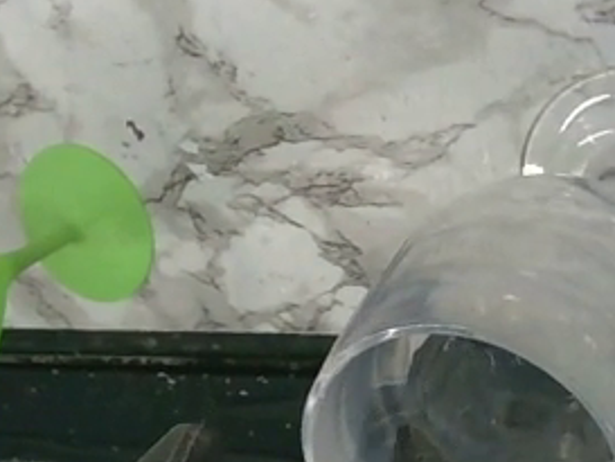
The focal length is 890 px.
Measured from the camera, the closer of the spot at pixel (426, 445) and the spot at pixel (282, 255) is the spot at pixel (426, 445).
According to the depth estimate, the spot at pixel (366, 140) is 13.0 inches from the camera.
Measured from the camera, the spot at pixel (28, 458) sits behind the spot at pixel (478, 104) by 7.2 inches.
